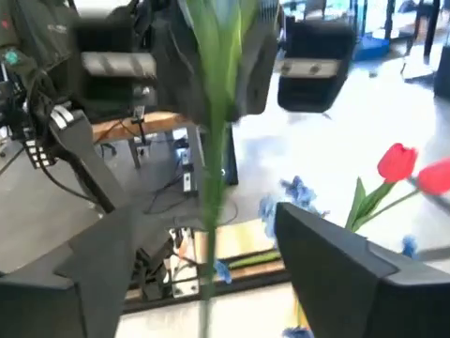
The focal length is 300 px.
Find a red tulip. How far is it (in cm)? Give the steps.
Location: (445, 173)
Endpoints: (437, 162), (449, 190)
Size in pixels = sqrt((449 - 437)^2 + (190 - 162)^2) = 30 px
Actual size: about 3.2 cm
Depth = focal length * actual size / size in pixels = 300 * 3.2 / 30 = 32.0 cm
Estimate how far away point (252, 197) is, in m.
2.22
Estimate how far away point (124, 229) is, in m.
0.08
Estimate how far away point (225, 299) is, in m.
0.57
